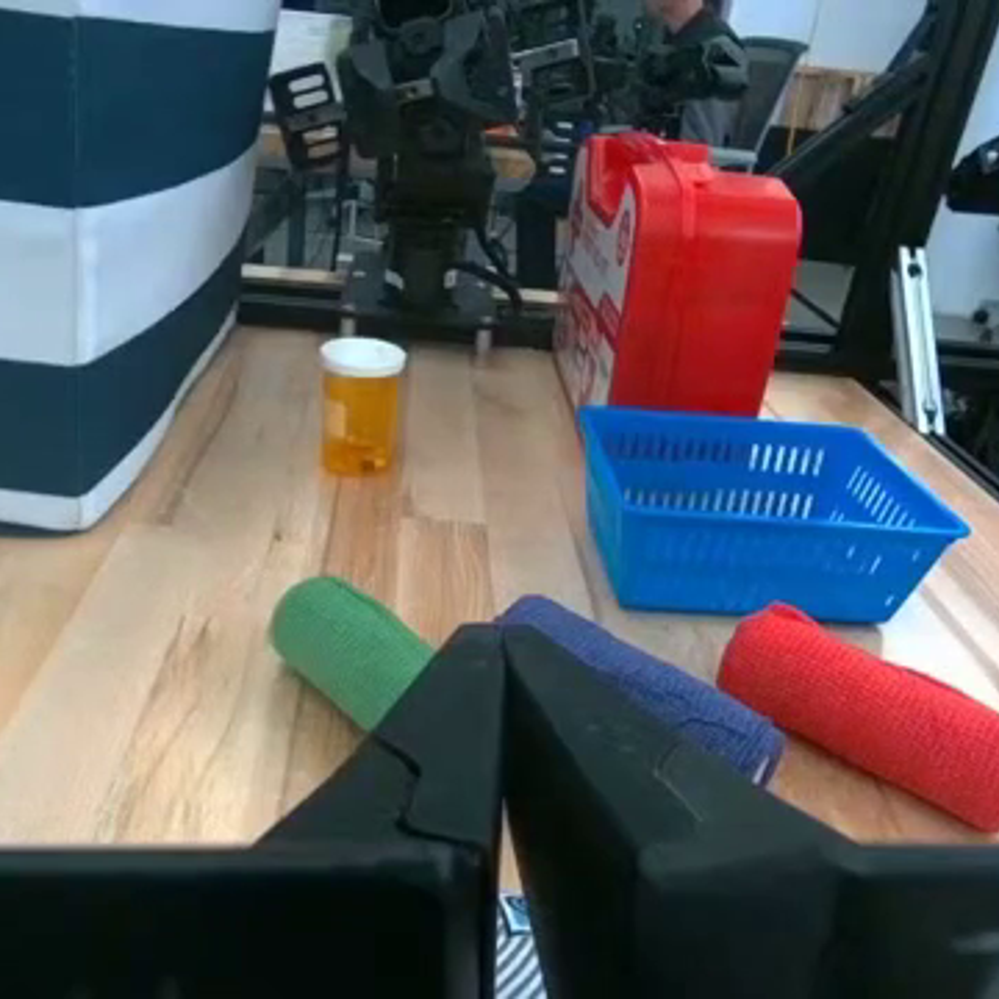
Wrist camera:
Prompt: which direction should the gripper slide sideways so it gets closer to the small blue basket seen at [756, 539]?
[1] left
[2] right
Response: 2

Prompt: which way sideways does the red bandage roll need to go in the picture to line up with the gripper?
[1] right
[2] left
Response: 2

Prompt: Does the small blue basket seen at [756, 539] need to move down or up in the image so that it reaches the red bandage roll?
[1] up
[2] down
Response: 2

